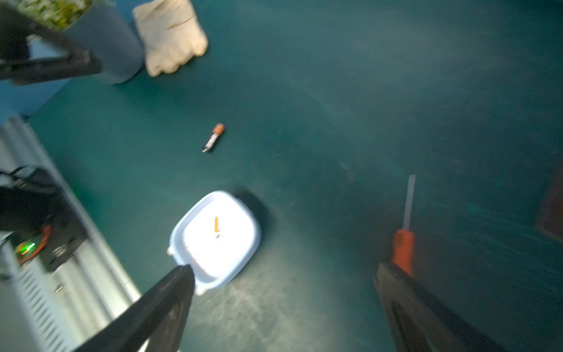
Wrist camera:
Input: Estimate the distance from the fingertips to the screwdriver located at x=403, y=240.
Output: 18.8 cm
